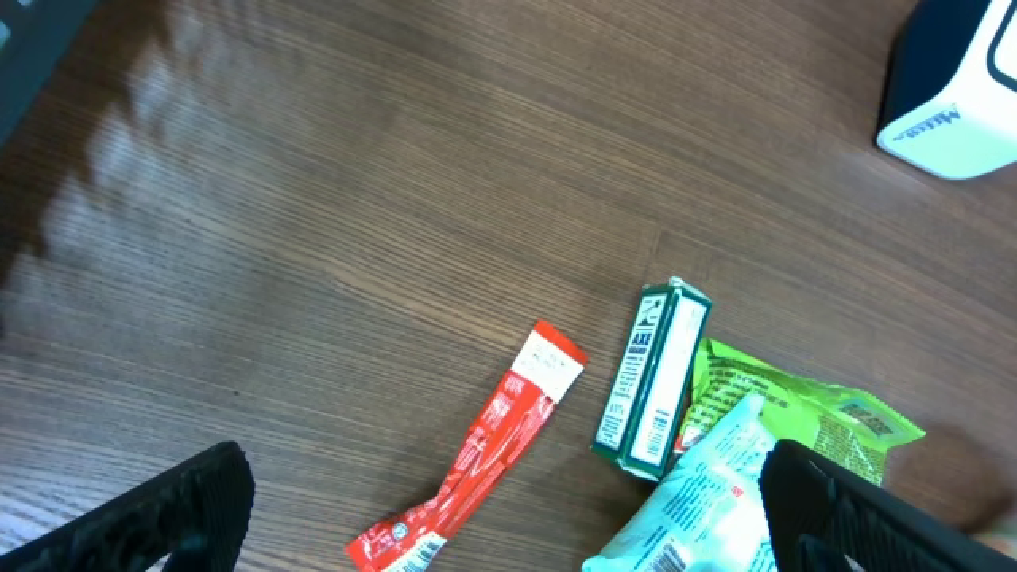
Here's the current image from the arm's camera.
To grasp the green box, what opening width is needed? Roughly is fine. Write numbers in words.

thirty-seven millimetres

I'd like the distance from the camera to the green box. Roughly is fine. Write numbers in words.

two hundred forty-nine millimetres

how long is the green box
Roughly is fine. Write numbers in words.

ninety-eight millimetres

